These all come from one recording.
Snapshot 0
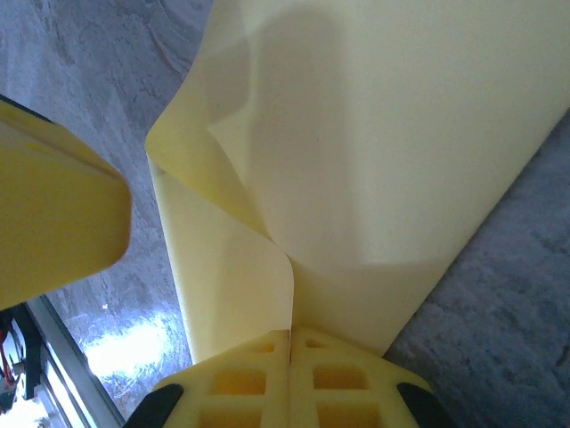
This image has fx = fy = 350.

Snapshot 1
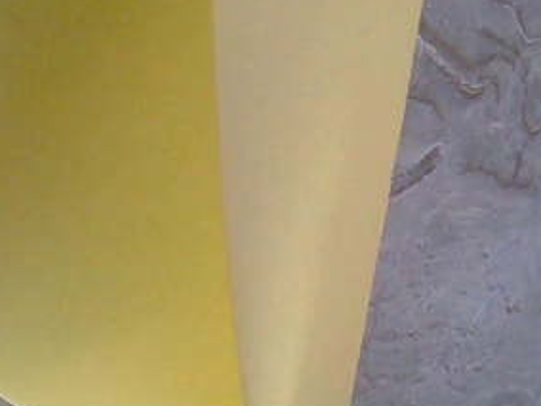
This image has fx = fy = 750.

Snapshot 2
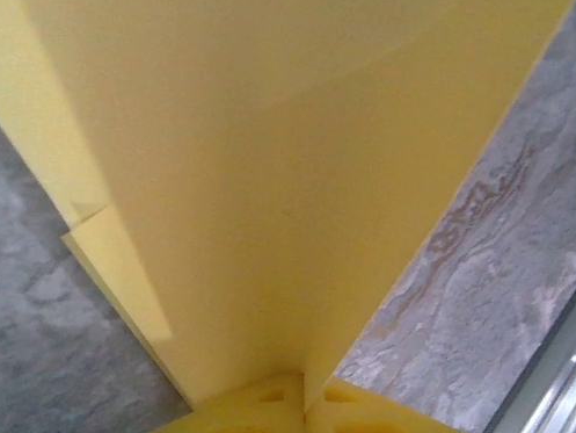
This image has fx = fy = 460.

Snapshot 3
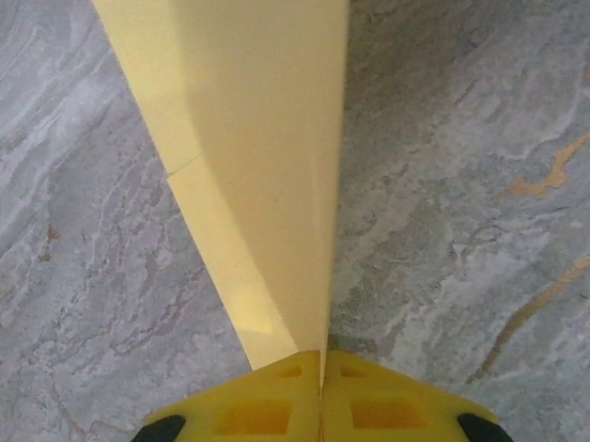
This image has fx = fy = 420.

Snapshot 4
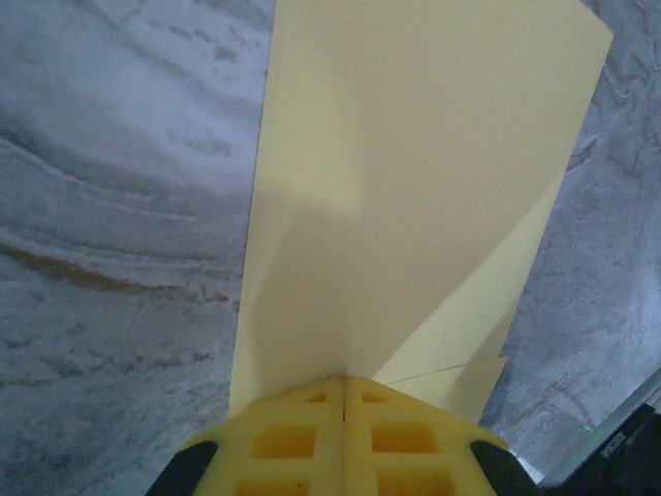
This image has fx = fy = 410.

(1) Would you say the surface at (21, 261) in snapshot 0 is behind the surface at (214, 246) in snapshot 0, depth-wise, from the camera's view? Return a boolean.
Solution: False
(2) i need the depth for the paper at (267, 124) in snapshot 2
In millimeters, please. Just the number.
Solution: 80
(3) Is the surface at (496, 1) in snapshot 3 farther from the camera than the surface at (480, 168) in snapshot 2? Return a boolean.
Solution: False
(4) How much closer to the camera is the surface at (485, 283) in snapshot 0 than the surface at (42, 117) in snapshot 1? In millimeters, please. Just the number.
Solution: 21
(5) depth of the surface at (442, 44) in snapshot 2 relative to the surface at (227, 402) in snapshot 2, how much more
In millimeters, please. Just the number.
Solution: 24
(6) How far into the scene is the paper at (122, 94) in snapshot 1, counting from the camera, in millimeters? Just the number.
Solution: 82
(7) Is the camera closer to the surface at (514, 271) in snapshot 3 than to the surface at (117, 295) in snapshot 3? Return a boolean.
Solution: True
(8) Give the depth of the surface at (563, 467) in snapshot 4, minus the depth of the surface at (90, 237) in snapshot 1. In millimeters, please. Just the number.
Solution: 187
